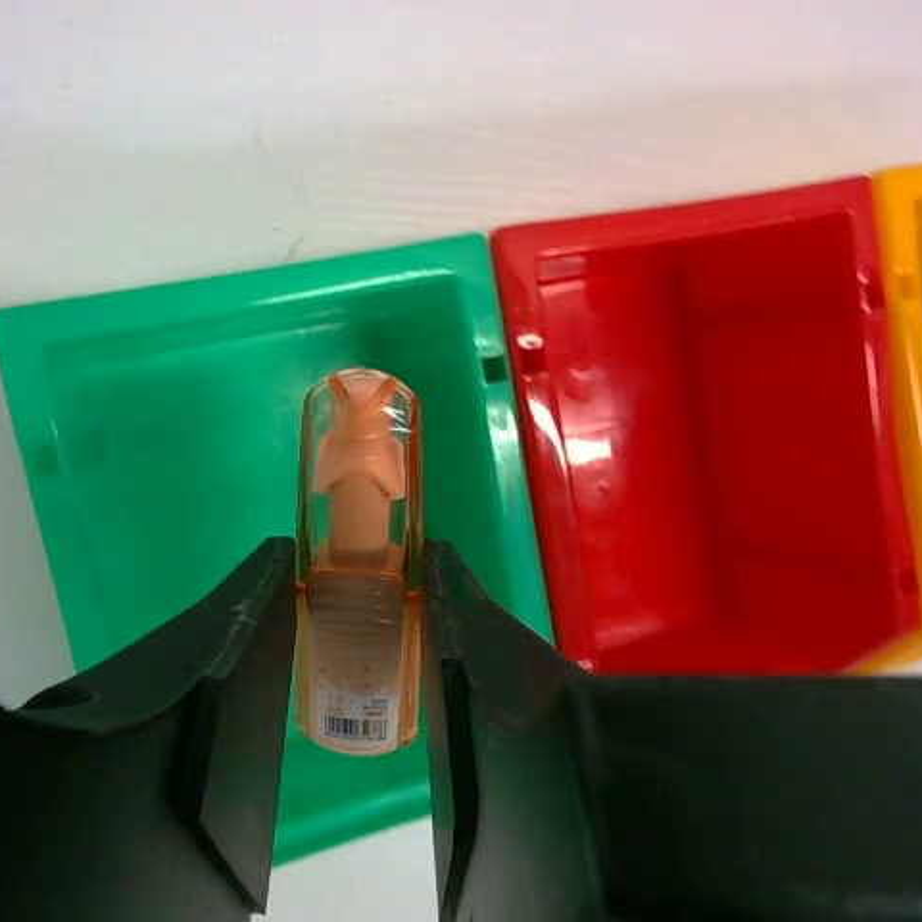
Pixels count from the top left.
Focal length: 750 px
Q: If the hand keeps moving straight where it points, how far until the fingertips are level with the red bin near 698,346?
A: 12.6 cm.
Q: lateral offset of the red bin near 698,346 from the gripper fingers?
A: Right: 12.0 cm.
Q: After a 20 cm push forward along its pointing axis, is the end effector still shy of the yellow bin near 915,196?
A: No.
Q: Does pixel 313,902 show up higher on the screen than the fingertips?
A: No.
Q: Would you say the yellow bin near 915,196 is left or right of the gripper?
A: Right.
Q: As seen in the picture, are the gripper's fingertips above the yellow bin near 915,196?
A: No.
